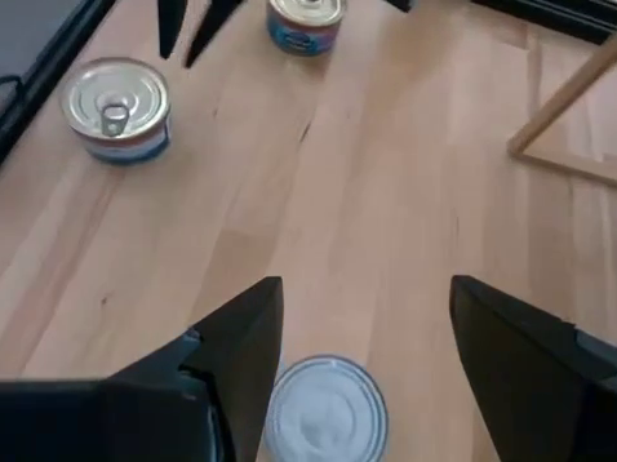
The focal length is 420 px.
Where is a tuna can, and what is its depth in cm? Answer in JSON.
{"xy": [114, 94], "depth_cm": 34.4}
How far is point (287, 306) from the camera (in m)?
0.34
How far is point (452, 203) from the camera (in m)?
0.42
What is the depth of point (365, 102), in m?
0.45
